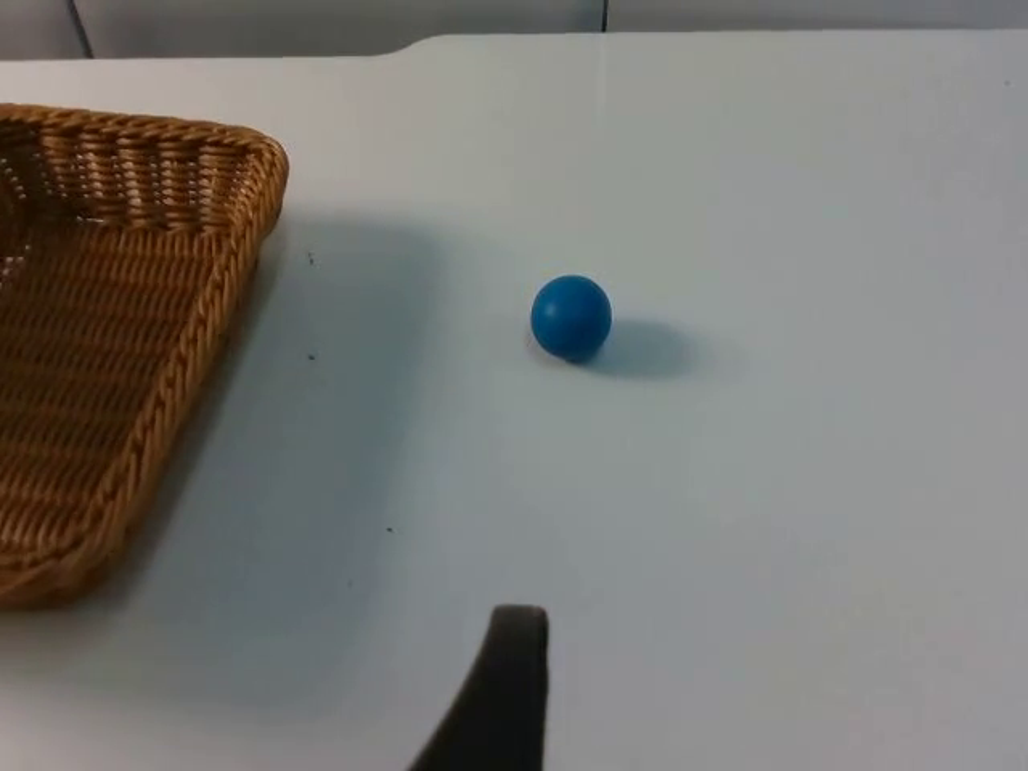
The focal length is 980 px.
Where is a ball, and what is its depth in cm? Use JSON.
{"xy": [569, 317], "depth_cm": 47.6}
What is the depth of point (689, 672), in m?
0.396
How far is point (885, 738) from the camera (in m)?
0.381
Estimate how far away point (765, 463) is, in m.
0.463
